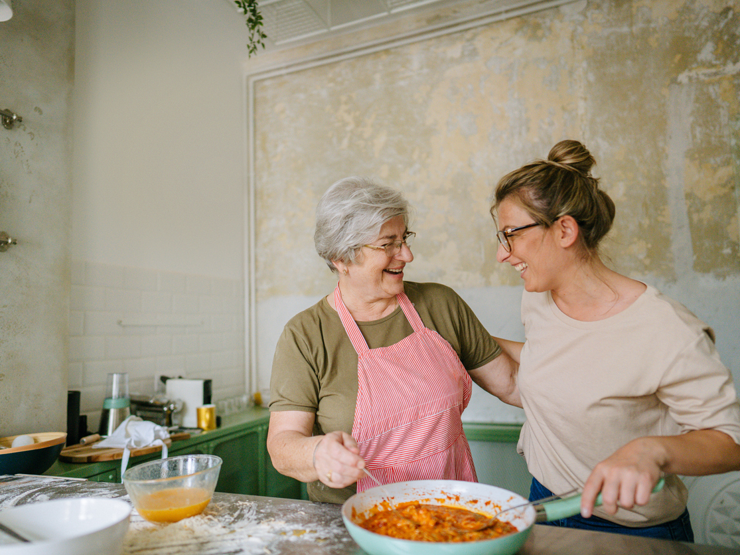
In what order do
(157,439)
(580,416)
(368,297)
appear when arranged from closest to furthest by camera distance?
(580,416) → (368,297) → (157,439)

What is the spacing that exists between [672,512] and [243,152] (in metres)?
3.68

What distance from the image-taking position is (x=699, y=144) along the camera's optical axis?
2945 mm

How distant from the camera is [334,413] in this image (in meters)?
1.60

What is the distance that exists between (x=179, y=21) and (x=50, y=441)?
2899 millimetres

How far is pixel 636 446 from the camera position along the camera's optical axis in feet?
3.48

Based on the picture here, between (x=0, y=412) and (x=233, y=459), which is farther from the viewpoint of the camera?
(x=233, y=459)

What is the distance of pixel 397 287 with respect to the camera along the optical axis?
1780 mm

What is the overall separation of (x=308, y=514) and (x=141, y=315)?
7.25 feet

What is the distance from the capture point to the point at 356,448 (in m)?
1.19

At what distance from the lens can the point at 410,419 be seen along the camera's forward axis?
161 centimetres

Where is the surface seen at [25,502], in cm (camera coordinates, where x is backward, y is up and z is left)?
(-127, -58, 88)

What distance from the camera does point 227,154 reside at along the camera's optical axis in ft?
12.9

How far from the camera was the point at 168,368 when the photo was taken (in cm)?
318

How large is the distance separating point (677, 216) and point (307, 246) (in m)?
2.44

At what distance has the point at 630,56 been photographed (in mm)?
3131

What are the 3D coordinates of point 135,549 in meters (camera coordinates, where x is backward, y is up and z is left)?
(-1.00, -0.54, 0.47)

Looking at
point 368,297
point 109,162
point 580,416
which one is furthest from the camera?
point 109,162

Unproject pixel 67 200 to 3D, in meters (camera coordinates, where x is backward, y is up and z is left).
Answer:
(-2.30, 0.35, 1.40)

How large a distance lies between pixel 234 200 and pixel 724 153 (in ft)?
10.6

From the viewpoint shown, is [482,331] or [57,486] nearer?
[57,486]

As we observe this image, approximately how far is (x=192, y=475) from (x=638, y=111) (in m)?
3.15
